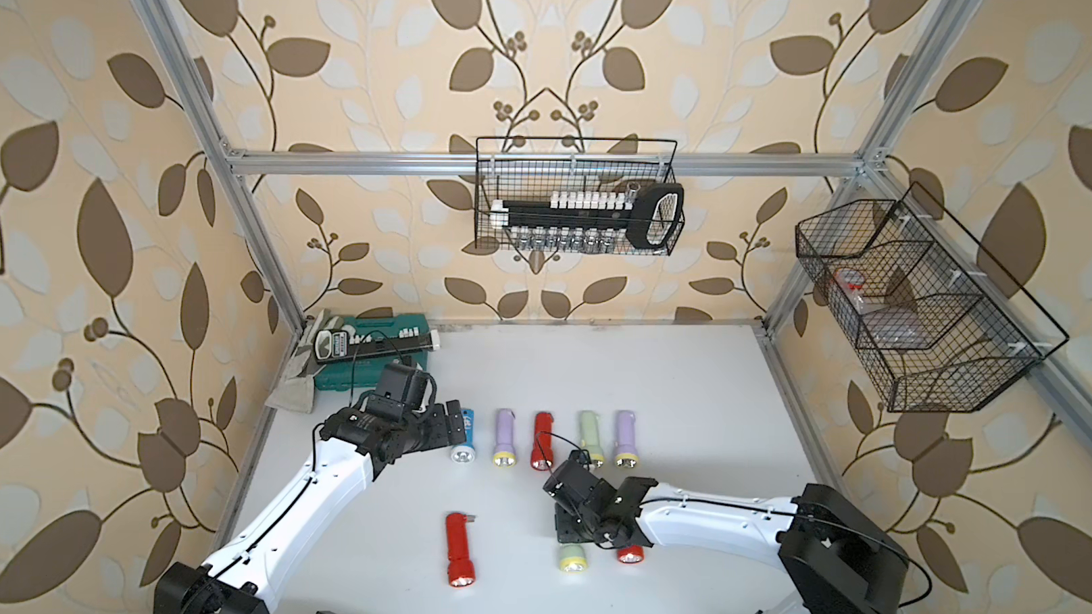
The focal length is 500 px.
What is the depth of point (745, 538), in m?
0.504
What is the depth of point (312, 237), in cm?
108.0
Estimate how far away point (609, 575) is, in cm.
86.4
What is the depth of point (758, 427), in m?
1.026
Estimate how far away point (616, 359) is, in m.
1.224
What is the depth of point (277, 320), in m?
1.199
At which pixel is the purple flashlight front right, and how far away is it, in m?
(626, 456), 0.961 m
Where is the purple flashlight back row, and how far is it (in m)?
(505, 456), 0.968 m
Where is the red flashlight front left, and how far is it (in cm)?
(461, 571), 82.4 cm
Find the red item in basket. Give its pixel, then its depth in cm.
(852, 282), 81.6 cm
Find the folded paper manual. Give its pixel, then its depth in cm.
(296, 393), 109.3 cm
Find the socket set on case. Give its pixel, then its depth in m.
(327, 346), 1.096 m
